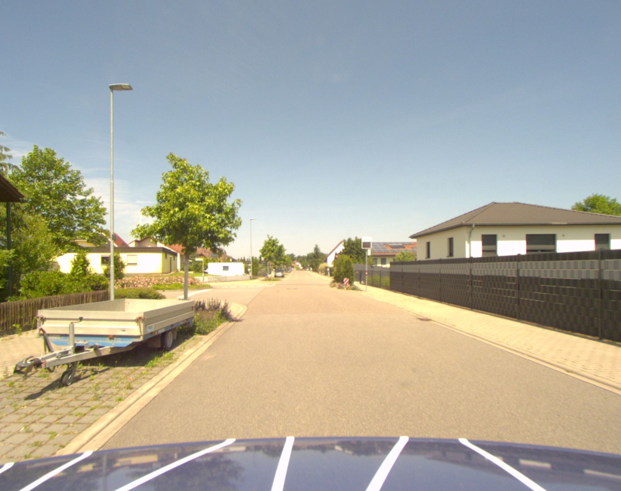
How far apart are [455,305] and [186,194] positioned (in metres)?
10.6

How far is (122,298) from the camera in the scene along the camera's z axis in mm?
15182

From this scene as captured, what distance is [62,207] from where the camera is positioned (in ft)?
75.6

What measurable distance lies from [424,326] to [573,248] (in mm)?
19253

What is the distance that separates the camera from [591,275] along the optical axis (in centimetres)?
737

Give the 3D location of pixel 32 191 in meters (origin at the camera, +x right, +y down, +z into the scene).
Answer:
(-18.56, -3.54, 21.64)

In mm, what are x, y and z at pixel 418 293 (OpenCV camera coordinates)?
(5365, 2441, 17056)

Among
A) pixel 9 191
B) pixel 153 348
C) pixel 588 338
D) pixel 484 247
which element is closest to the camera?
pixel 153 348

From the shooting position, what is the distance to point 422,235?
31260 mm

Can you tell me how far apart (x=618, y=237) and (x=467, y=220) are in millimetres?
9011

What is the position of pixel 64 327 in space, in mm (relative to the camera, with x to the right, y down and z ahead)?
(-3663, 1213, 4715)

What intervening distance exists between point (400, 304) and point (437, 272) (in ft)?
7.45

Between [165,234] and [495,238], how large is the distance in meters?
21.6

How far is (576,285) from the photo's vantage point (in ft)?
25.2

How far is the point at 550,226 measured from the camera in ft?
74.8

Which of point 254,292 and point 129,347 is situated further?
point 254,292

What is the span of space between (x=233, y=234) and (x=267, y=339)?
2907mm

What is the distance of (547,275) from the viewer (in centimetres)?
862

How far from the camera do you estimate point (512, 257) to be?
75.9ft

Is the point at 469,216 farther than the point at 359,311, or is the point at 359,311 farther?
the point at 469,216

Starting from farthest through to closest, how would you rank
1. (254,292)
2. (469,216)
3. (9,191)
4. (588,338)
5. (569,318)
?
(469,216), (254,292), (9,191), (569,318), (588,338)

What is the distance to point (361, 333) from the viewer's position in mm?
8681

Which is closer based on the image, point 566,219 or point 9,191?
point 9,191
